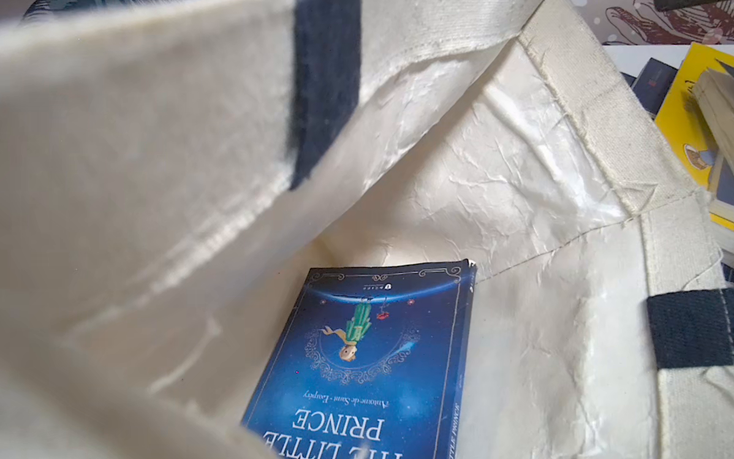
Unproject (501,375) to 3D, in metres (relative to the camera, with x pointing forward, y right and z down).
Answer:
(0.254, 0.078, 0.082)

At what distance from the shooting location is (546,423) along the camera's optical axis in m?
0.215

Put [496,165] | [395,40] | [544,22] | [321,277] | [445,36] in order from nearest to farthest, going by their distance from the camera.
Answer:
[395,40] < [445,36] < [544,22] < [496,165] < [321,277]

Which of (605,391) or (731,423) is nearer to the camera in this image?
(731,423)

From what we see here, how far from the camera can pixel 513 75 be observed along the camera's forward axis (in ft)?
0.863

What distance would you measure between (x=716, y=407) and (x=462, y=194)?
175 mm

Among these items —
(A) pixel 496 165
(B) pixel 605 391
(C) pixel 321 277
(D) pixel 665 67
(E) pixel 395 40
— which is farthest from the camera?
(D) pixel 665 67

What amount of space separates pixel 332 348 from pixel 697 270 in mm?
208

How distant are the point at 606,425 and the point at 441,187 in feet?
0.568

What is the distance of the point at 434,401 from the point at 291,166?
0.204 metres

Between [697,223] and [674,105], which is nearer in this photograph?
[697,223]

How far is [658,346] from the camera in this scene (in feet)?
0.659

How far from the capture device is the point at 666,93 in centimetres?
39.0

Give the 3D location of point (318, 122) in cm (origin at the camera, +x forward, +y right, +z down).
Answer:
(8.7, -1.1, -2.0)

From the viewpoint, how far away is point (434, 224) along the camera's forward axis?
1.101 ft

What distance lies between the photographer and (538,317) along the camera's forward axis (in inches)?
10.31

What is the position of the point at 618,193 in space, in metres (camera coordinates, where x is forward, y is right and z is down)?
(0.252, 0.133, -0.016)

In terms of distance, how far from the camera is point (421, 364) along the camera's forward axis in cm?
27.2

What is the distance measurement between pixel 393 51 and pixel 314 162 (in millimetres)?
63

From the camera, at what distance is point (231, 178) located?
0.238ft

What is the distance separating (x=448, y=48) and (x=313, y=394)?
0.213 m

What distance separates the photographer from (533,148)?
0.892ft

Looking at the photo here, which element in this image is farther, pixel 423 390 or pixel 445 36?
pixel 423 390
